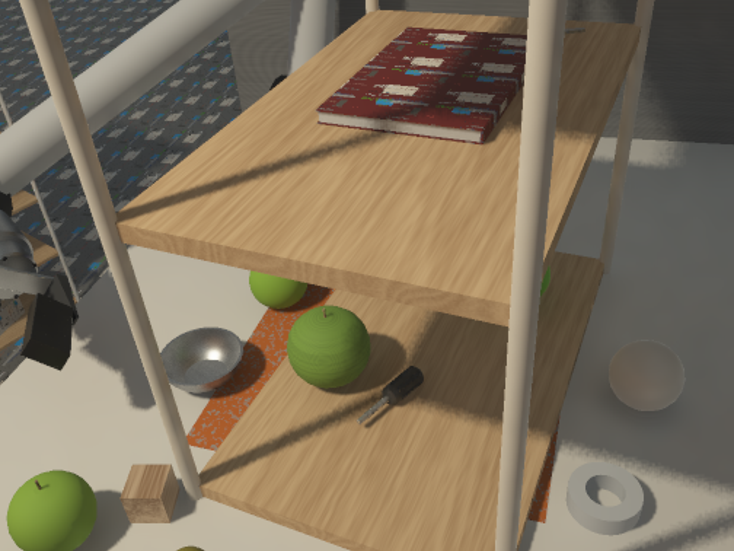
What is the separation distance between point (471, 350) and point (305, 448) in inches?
8.11

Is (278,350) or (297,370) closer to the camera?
(297,370)

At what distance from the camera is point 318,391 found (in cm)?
73.9

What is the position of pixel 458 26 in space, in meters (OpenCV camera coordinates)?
(0.092, -0.251, 0.752)

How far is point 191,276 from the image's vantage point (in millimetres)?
940

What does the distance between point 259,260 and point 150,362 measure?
0.164 m

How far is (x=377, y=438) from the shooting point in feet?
2.248

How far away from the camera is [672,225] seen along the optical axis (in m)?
0.959

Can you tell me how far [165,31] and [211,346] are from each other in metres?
0.396

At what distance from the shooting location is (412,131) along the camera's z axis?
562 millimetres

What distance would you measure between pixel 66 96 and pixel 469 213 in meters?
0.254

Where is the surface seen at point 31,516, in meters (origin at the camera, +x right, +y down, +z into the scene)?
(-0.269, 0.194, 0.585)

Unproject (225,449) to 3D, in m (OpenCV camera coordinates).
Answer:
(-0.133, 0.163, 0.685)

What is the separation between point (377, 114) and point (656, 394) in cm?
35.7

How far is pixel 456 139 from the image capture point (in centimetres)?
55.0

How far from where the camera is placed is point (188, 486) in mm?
647

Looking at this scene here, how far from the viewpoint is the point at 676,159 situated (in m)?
1.094

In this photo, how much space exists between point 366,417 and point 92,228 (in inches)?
71.64

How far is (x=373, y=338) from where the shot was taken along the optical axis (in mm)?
797
